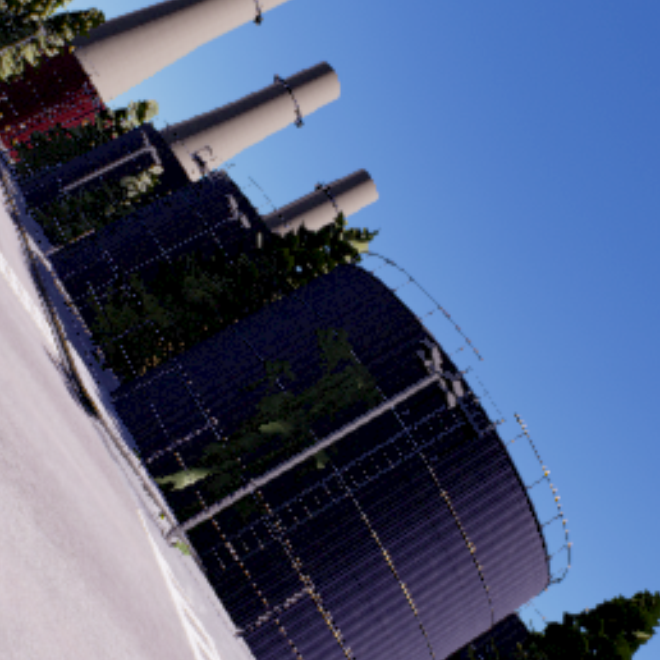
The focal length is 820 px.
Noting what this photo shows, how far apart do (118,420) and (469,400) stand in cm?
1333

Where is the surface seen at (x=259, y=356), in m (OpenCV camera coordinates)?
(-2.82, 1.25, 33.80)

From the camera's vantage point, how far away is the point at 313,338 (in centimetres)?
3371

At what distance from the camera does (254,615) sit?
29.3 metres

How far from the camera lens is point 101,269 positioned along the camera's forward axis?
5044 cm

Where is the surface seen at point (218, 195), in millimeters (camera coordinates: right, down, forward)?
(-6881, -8193, 52873)

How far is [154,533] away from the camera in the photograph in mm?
23133

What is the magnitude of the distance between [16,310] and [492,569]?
20.5m

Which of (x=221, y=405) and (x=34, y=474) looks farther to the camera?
(x=221, y=405)

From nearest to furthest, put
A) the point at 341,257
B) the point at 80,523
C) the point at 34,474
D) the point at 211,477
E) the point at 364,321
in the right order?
the point at 34,474, the point at 80,523, the point at 211,477, the point at 364,321, the point at 341,257

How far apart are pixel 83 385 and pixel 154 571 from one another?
8255mm

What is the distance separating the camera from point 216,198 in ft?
173

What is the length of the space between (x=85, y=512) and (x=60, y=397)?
653cm

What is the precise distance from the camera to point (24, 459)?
13.3 meters

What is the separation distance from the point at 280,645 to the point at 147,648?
1720 cm

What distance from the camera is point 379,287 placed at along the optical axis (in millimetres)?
35031

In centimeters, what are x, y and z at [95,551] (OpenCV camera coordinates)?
(-410, 396, 1438)

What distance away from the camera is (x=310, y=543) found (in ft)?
98.0

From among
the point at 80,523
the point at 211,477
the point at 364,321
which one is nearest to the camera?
the point at 80,523

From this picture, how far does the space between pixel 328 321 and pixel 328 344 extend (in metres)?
1.43

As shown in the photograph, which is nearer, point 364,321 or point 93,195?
point 364,321

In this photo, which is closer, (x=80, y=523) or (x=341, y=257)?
(x=80, y=523)

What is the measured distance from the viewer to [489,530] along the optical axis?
31.6m
